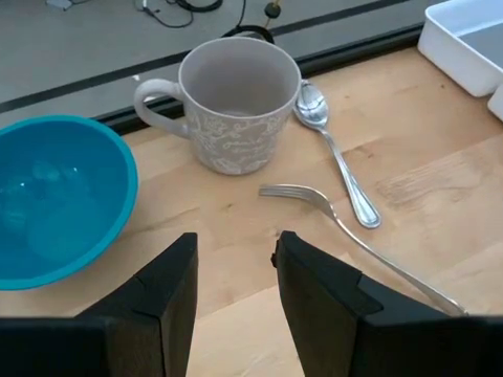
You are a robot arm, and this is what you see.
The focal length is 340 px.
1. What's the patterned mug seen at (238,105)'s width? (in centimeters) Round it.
I'd put it at 10 cm.
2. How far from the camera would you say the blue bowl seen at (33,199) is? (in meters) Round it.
Maybe 0.31 m.
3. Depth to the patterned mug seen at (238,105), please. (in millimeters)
I'd say 361 mm.
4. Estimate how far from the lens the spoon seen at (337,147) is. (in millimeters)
Its depth is about 360 mm.
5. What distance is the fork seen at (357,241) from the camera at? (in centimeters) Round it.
Approximately 30 cm.
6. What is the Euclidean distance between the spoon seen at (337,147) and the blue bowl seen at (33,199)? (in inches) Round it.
roughly 12 in
